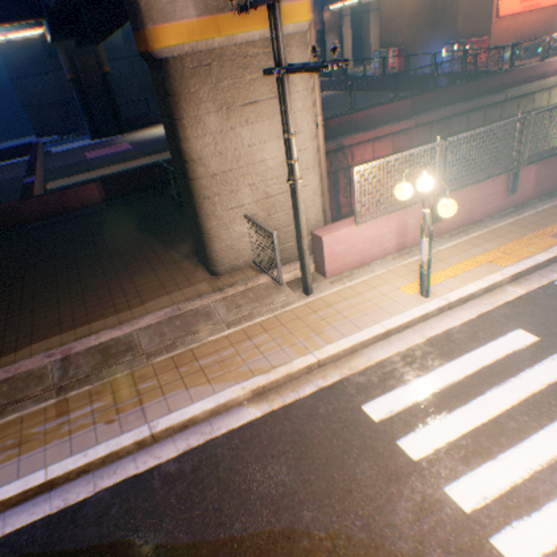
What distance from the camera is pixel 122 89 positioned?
4394 cm

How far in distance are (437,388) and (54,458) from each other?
566 centimetres

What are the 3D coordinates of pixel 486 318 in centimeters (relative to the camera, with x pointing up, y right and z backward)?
(-73, 362, -765)

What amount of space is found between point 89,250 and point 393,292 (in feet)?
29.5

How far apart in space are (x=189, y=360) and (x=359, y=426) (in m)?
3.14

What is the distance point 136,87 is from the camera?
4452cm

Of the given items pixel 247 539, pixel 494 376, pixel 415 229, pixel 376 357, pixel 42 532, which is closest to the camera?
pixel 247 539

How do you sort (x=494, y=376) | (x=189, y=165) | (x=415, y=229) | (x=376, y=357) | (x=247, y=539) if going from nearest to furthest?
1. (x=247, y=539)
2. (x=494, y=376)
3. (x=376, y=357)
4. (x=189, y=165)
5. (x=415, y=229)

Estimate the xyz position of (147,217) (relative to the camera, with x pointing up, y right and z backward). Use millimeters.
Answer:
(2088, -4563, -14413)

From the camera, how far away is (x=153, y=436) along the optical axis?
5977mm

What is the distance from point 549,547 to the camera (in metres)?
4.28

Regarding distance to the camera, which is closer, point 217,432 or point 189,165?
point 217,432

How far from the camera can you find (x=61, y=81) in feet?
136

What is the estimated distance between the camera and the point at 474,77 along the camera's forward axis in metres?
22.8

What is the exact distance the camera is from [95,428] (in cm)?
617

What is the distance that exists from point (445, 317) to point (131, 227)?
10085 mm

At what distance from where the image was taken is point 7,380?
7163 millimetres

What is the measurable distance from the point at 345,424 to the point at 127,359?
406cm

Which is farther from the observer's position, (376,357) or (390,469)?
(376,357)

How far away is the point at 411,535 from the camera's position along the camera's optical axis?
452cm

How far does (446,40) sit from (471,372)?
36.6 m

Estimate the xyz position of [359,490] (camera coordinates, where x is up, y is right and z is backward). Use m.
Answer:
(-2.56, 0.96, -5.04)

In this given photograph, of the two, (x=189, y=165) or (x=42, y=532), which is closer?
(x=42, y=532)
